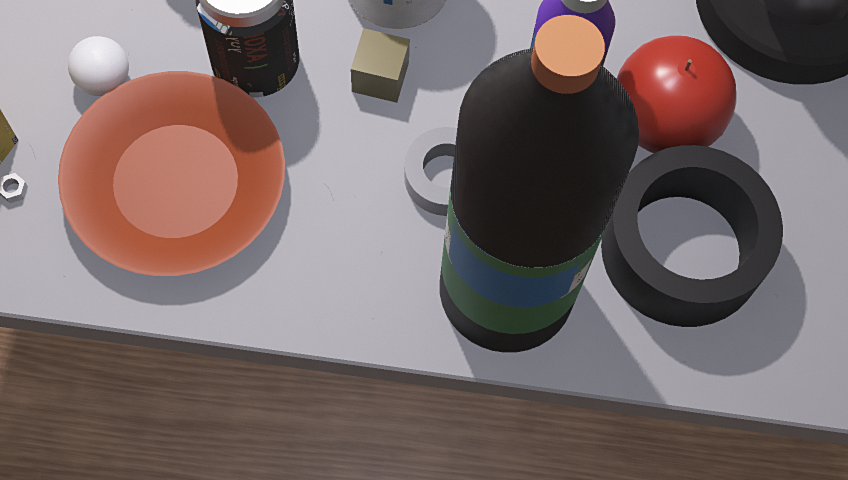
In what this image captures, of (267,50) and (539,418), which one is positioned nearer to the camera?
(267,50)

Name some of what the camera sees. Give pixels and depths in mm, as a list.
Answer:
- nut [18, 192]: 860 mm
- plate [171, 173]: 873 mm

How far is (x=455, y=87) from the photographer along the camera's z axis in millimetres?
908

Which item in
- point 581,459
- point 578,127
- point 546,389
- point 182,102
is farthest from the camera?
point 581,459

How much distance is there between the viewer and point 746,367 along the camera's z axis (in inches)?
33.05

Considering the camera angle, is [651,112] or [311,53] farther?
[311,53]

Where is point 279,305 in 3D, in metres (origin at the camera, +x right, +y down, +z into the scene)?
(-0.093, 0.042, 0.846)

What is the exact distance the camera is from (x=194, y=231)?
2.817 ft

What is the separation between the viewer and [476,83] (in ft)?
2.096

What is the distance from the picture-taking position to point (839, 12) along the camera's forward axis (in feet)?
2.905

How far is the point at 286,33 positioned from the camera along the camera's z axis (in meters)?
0.844

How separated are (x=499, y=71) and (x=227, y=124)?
1.019 feet

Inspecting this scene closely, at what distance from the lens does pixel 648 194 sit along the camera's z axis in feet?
2.802

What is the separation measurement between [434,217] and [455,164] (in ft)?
0.682

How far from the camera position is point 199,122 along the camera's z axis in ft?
2.906

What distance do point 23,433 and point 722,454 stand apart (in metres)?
0.762

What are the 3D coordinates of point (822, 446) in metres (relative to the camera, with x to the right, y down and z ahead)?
(0.438, 0.227, 1.450)

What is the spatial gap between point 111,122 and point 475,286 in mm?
288
